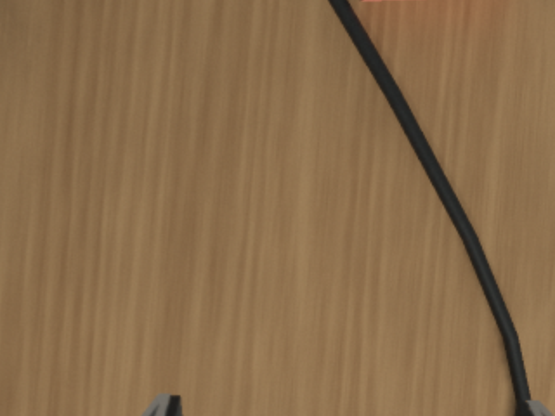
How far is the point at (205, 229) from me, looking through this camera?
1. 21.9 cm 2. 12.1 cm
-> 1. 21.9 cm
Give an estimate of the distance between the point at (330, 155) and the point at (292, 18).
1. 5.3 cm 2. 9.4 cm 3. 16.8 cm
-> 1. 5.3 cm
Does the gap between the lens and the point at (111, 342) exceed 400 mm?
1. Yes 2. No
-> 2. No
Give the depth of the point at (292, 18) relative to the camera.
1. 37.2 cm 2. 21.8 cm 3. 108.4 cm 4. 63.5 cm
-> 2. 21.8 cm
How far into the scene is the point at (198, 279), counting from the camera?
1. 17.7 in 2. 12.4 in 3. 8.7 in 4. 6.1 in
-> 3. 8.7 in
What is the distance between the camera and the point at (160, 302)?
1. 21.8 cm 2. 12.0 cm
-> 1. 21.8 cm
